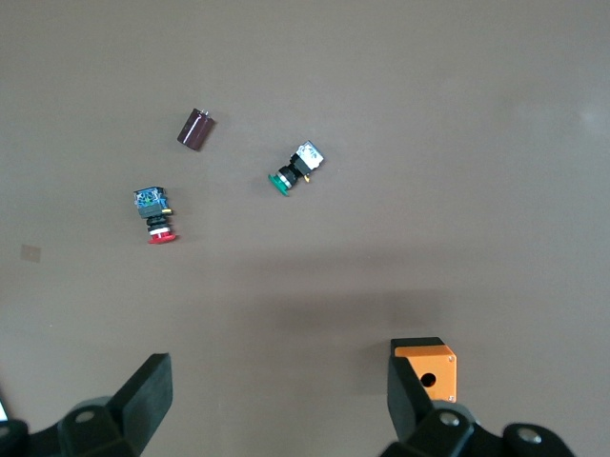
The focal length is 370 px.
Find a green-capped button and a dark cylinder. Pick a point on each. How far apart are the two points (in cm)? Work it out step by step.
Green-capped button: at (296, 169), depth ~ 51.4 cm
Dark cylinder: at (196, 129), depth ~ 51.0 cm
Offset in the image plane ~ 14.9 cm
Depth offset = 51.4 - 51.0 = 0.4 cm
Total distance = sqrt(offset in the image plane**2 + depth offset**2) = sqrt(14.9**2 + 0.4**2) = 14.9 cm
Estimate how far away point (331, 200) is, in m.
0.541
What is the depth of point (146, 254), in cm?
55.4
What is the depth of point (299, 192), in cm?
54.0
